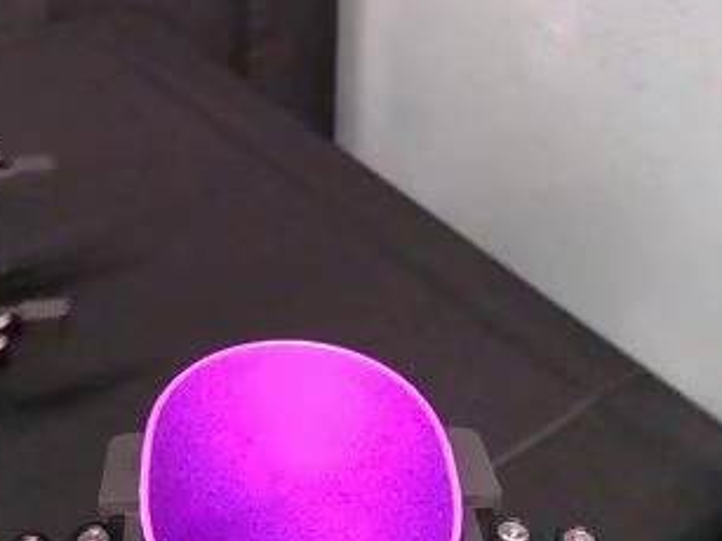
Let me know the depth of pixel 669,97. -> 760 mm or so.
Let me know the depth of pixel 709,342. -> 823 mm or so.
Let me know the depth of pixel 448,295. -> 542 mm or so.
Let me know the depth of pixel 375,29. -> 1048 mm or so.
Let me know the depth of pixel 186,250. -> 558 mm or so.
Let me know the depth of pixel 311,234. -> 580 mm or so.
